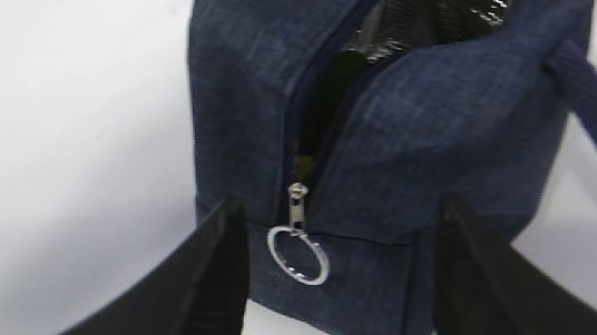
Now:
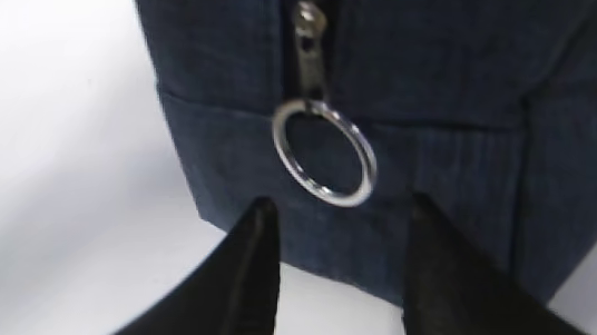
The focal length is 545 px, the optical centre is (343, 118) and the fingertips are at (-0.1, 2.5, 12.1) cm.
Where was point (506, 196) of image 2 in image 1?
[402, 278]
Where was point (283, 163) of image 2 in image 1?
[271, 253]
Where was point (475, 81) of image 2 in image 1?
[385, 225]
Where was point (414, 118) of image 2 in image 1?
[352, 237]
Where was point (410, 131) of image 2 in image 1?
[350, 242]
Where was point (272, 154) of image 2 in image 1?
[265, 247]
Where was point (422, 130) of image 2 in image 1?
[357, 242]
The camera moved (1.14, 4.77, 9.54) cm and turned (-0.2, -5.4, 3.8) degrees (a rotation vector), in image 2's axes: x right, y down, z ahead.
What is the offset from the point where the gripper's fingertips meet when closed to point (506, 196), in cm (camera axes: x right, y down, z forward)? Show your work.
Match in image 1: (402, 278)
Lens distortion: small
With the camera's turn undone = (402, 278) rotated by (0.2, 5.4, -3.8) degrees = (465, 272)
Shift in y = 272 - 196 = 76 px
Pixels from centre = 272 - 118 = 154 px
Depth = (focal length × move down - pixels from centre × move ahead) / shift = (545 × 4.77 - 154 × 9.54) / 76 = (2599.65 - 1469.16) / 76 = 1130.49 / 76 = 14.9 cm
Right of the camera = (x - centre x) × depth / focal length = (506 - 343) × 14.9 / 545 = 4.5 cm
Down from the camera = (y - centre y) × depth / focal length = (196 - 118) × 14.9 / 545 = 2.1 cm
From the fingertips = (right, down, depth) - fingertips = (4.5, 2.1, 14.9) - (-0.1, 2.5, 12.1) = (4.6, -0.4, 2.8) cm
Between the fingers? no
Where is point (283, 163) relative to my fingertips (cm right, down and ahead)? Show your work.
Match in image 1: (271, 253)
Lens distortion: small
With the camera's turn undone = (271, 253) rotated by (0.2, 5.4, -3.8) degrees = (332, 253)
Shift in y = 253 - 163 = 90 px
Pixels from centre = 253 - 118 = 135 px
Depth = (focal length × move down - pixels from centre × move ahead) / shift = (545 × 4.77 - 135 × 9.54) / 90 = (2599.65 - 1287.9) / 90 = 1311.75 / 90 = 14.6 cm
Right of the camera = (x - centre x) × depth / focal length = (283 - 343) × 14.6 / 545 = -1.6 cm
Down from the camera = (y - centre y) × depth / focal length = (163 - 118) × 14.6 / 545 = 1.2 cm
From the fingertips = (right, down, depth) - fingertips = (-1.6, 1.2, 14.6) - (-0.1, 2.5, 12.1) = (-1.5, -1.3, 2.5) cm
Between the fingers? no
